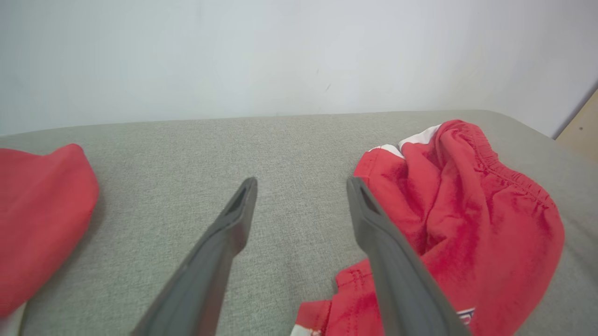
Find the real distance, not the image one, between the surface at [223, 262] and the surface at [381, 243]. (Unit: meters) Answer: ~0.052 m
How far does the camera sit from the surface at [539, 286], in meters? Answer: ~0.176 m
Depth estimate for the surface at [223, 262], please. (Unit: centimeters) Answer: ~7.4 cm
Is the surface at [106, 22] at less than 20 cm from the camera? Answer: no
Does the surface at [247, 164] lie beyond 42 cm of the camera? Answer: no
